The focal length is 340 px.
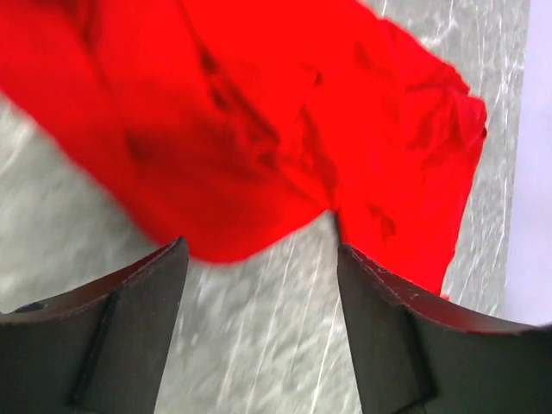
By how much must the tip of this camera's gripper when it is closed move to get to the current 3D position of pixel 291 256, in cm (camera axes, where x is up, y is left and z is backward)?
(-2.0, -2.0, -12.2)

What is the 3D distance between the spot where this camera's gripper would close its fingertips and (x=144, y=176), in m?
0.077

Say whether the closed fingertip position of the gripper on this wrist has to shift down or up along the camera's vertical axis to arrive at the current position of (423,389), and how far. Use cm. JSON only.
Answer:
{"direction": "down", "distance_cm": 1.8}

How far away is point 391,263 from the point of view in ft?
1.164

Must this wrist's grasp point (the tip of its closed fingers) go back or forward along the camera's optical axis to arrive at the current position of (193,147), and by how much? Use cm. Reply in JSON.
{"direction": "forward", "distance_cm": 3.5}

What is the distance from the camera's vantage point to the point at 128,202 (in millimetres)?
168

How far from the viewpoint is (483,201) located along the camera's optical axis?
498 millimetres

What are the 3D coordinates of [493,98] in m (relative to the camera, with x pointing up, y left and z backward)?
(0.158, -0.312, -0.476)

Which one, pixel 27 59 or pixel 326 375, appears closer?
pixel 27 59

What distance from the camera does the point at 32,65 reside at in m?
0.141

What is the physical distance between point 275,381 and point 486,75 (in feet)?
1.523

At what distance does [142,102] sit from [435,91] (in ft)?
0.937

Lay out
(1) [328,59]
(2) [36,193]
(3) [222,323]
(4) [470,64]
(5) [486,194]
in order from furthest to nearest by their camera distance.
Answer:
(5) [486,194] > (4) [470,64] > (3) [222,323] > (1) [328,59] > (2) [36,193]

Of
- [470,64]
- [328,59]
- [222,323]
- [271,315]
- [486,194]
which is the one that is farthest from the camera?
[486,194]

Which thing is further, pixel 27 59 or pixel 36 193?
pixel 36 193

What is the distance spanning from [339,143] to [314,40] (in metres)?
0.072

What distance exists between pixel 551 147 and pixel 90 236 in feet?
2.170

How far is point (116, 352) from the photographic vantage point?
0.085m

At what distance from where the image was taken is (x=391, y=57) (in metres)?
0.243

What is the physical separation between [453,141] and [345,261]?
0.289 meters

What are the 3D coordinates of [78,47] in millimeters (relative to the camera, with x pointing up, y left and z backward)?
(71, 86, -146)

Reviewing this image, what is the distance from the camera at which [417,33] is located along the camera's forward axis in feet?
1.113

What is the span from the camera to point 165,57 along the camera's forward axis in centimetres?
16.1

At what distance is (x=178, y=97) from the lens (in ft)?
0.547

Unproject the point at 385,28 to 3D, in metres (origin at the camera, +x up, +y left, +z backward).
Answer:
(0.159, -0.097, -0.294)

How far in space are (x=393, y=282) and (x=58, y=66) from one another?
0.522 feet

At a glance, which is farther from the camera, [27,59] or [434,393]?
[27,59]
